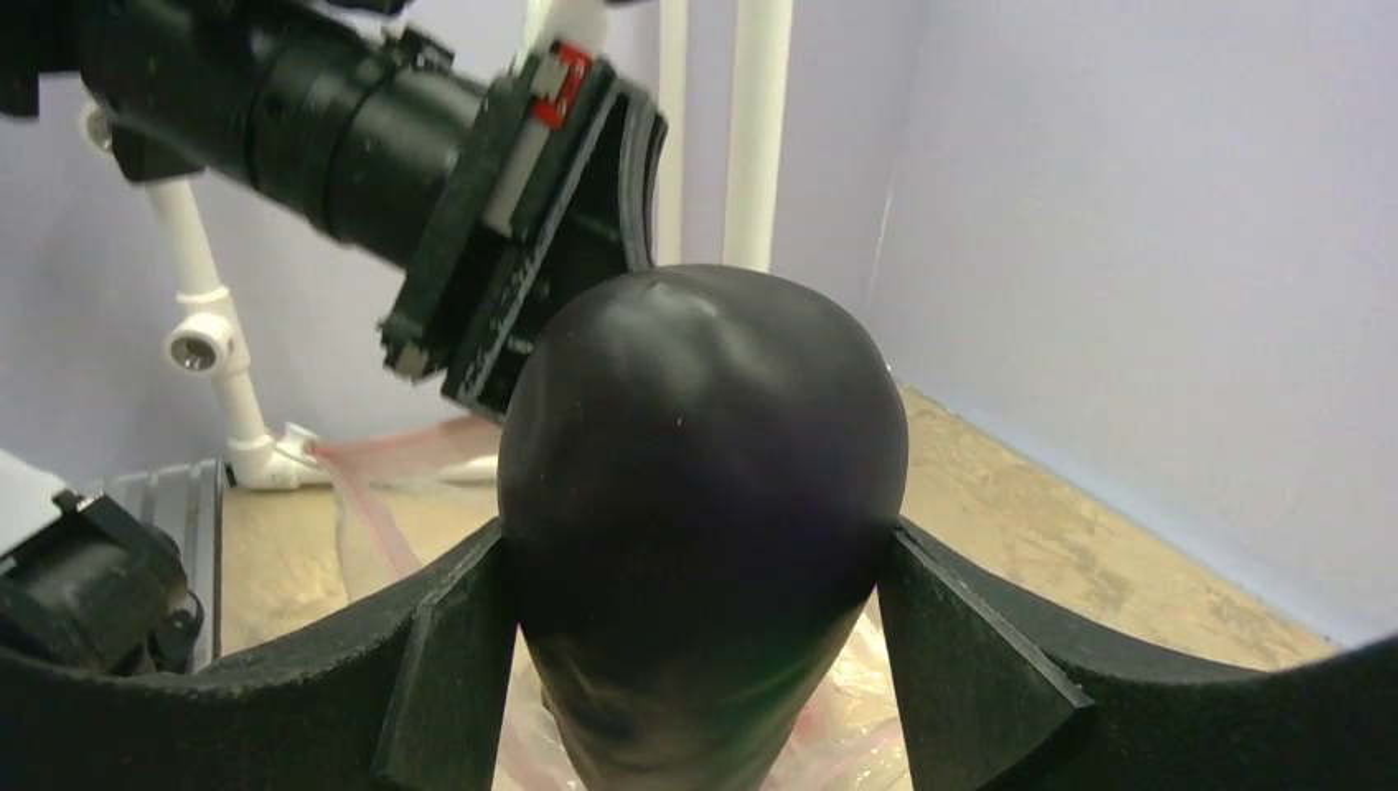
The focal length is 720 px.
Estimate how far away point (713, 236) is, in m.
0.774
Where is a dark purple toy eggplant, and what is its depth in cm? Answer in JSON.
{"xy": [706, 440], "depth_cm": 10.4}
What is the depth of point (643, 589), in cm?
11.0
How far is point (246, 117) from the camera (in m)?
0.186
